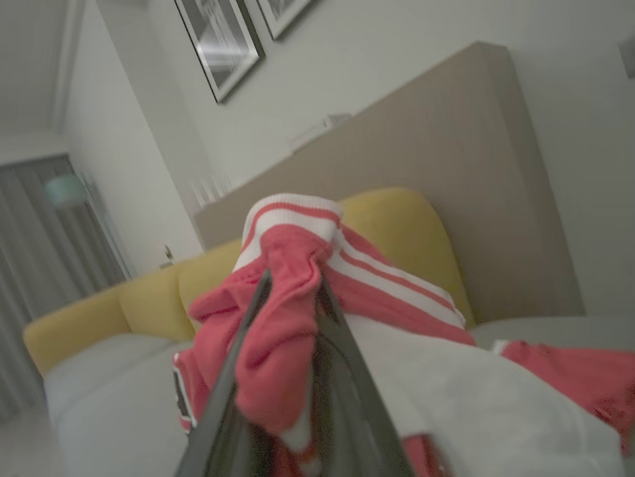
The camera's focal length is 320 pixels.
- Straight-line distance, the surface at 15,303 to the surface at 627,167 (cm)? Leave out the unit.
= 382.1
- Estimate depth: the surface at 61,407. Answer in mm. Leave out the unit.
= 1130
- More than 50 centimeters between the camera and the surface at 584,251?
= yes
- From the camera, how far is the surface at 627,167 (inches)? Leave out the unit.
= 31.3
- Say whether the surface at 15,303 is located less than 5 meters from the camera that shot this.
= yes
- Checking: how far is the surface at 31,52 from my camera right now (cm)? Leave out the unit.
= 196.9
